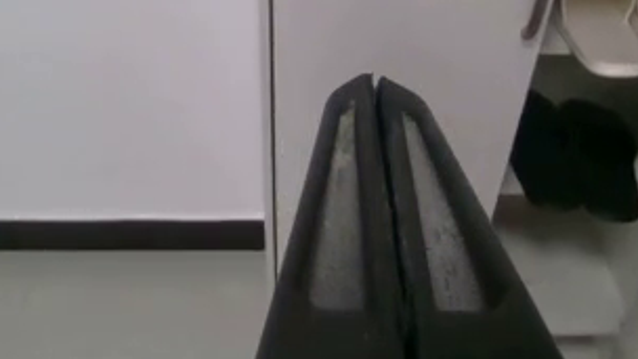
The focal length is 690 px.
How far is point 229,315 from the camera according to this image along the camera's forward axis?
1073 mm

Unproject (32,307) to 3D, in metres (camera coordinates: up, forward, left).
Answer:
(-0.195, 1.072, 0.442)

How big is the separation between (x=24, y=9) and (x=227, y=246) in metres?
0.49

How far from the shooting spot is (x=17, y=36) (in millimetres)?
862

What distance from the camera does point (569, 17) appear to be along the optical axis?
26.69 inches

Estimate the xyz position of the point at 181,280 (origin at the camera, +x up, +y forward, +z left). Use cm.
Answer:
(-15.8, 111.1, 22.0)

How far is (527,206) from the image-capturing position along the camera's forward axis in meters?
1.06

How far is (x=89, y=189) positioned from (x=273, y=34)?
0.61 meters

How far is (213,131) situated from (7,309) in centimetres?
43.2

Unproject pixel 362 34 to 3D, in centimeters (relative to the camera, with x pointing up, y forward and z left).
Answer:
(12.1, 56.4, -3.5)

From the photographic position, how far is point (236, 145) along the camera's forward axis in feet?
3.30

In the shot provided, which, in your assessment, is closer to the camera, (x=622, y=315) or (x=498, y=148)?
(x=498, y=148)

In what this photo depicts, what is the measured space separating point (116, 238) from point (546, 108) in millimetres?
691

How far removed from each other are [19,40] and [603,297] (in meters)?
0.86

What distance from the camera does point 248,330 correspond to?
105.7cm

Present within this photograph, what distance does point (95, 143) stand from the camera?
0.99 metres

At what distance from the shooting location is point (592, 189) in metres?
0.81

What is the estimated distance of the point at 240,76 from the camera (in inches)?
36.15

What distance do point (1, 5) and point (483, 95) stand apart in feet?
1.96
